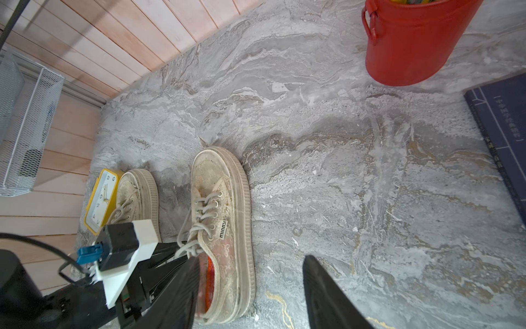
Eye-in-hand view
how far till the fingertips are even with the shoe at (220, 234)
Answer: ~127 mm
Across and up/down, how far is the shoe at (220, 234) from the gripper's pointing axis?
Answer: left: 48 mm and down: 114 mm
